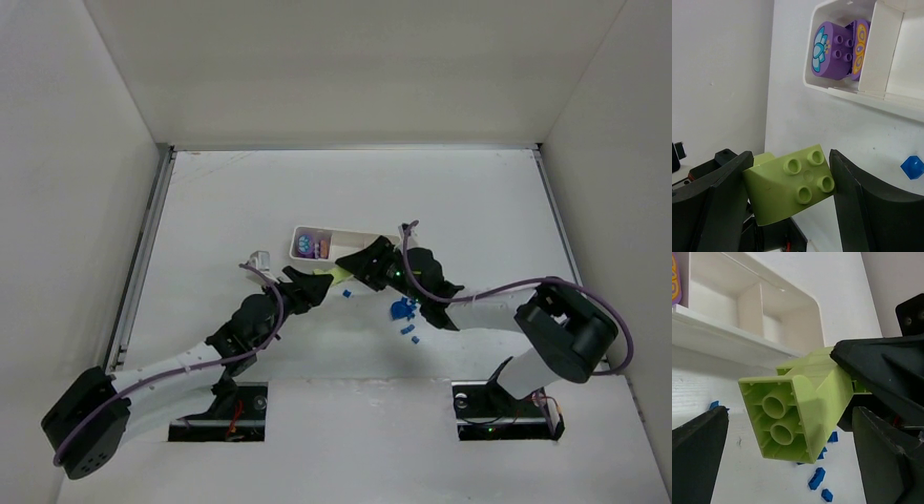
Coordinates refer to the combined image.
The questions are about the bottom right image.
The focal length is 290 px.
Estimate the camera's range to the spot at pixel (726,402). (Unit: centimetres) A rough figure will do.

approximately 29 centimetres

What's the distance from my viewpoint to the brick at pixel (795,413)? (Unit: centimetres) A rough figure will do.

approximately 15 centimetres

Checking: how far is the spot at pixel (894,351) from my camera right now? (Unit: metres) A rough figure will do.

approximately 0.19 metres

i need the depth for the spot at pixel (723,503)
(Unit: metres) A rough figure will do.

approximately 0.25 metres

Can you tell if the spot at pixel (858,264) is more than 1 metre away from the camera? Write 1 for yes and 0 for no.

0

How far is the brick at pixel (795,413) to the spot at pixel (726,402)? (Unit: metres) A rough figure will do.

approximately 0.16 metres

